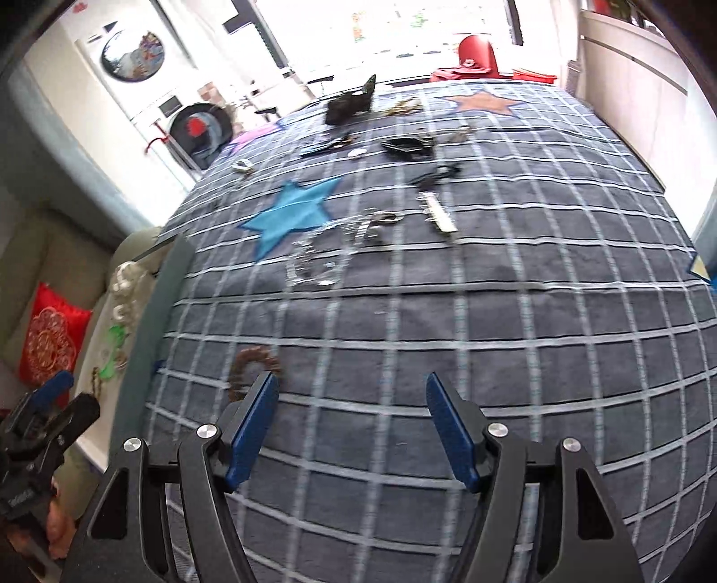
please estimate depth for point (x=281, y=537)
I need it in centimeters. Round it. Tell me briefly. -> The distance between the lens and point (x=281, y=537) is 12 centimeters.
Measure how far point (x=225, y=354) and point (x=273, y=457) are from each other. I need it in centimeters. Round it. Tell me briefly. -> Measured in 3D, the distance from point (x=225, y=354) to point (x=273, y=457) is 9 centimeters.
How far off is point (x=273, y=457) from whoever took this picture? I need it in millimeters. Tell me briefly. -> From the viewpoint of this photo, point (x=273, y=457) is 151 millimeters away.
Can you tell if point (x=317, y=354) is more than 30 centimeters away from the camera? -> No.
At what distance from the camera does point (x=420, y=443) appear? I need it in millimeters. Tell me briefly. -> Looking through the camera, point (x=420, y=443) is about 130 millimeters away.
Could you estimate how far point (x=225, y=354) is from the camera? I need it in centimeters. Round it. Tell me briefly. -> Looking through the camera, point (x=225, y=354) is about 21 centimeters away.
